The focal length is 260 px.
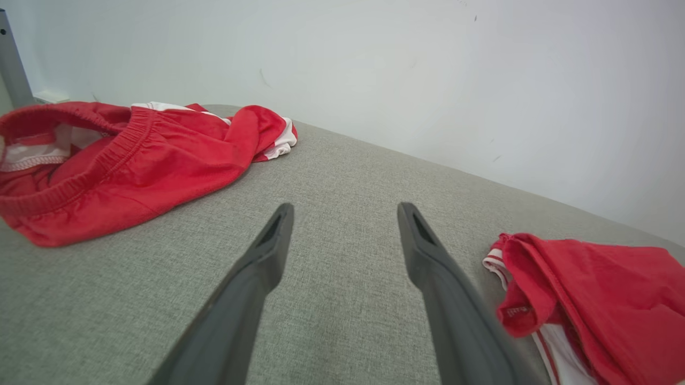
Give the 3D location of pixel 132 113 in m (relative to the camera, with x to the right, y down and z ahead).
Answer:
(-0.181, -0.078, 0.215)

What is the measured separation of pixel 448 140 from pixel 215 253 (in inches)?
21.12

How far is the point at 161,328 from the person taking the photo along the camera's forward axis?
0.456ft

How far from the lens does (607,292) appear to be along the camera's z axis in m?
0.193

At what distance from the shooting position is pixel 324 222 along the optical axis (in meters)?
0.224

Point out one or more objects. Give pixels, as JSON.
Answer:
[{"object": "grey metal post", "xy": [10, 59]}]

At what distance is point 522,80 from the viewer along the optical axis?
1.606ft

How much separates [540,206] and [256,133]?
1.356ft

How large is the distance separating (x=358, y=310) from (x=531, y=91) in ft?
1.887

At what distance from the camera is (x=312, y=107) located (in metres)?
0.568

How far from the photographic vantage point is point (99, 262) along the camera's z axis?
6.17 inches

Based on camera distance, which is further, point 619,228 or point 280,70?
point 280,70

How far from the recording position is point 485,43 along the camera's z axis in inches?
18.45

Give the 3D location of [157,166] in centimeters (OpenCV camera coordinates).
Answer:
(-14.7, -2.9, 19.9)

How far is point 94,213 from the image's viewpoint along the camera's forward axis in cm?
16.8

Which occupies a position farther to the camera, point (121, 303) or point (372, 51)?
point (372, 51)

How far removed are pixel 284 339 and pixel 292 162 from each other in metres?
0.194

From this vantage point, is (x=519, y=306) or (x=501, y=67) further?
(x=501, y=67)
